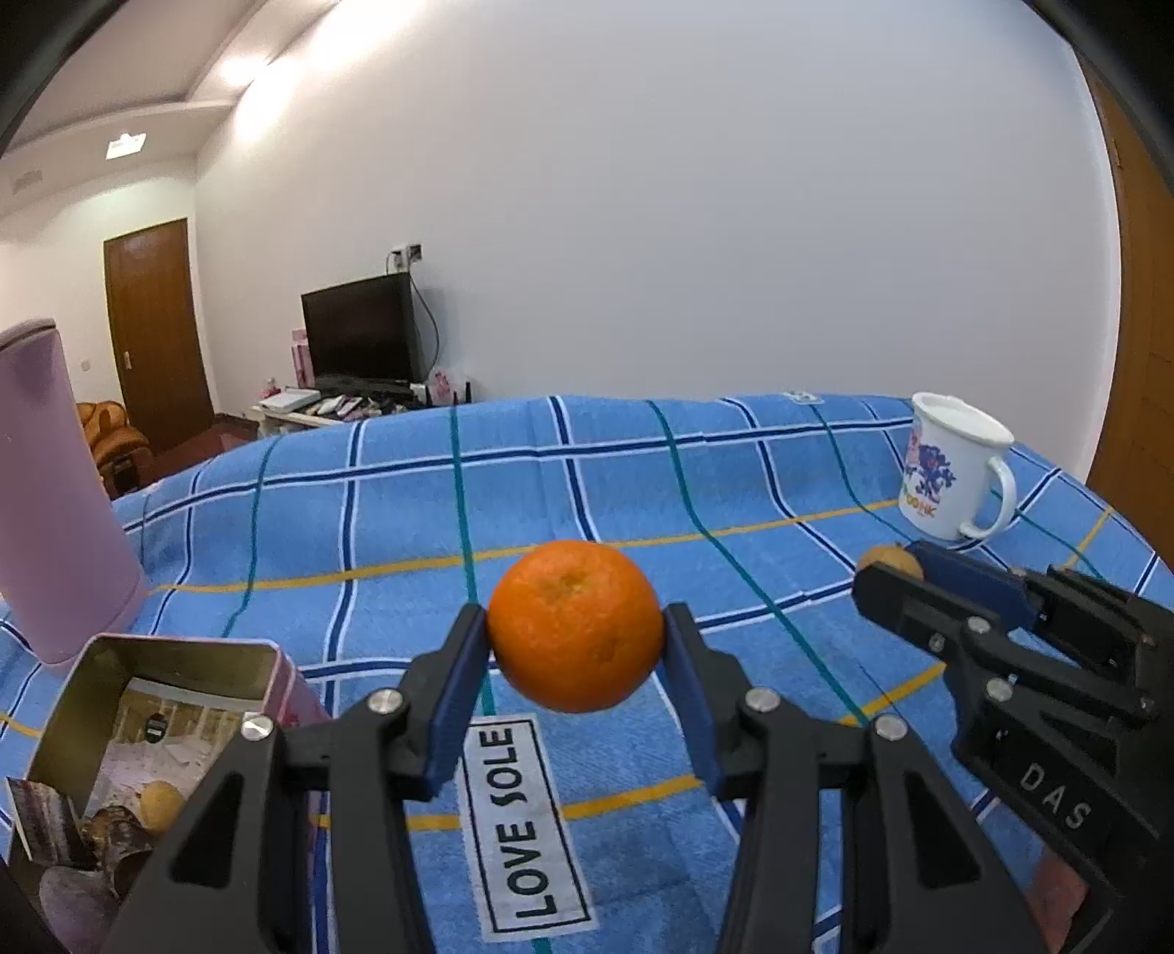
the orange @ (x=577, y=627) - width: 4.3 cm
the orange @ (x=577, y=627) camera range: 10.0 cm
